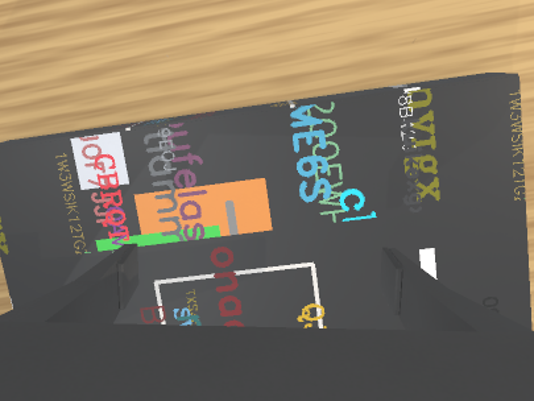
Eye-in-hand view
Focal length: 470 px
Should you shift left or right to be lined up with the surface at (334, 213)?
right
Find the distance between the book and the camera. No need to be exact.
192 millimeters
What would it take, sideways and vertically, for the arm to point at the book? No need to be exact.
right by 8 millimeters / up by 11 millimeters
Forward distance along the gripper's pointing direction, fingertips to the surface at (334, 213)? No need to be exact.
33 millimeters
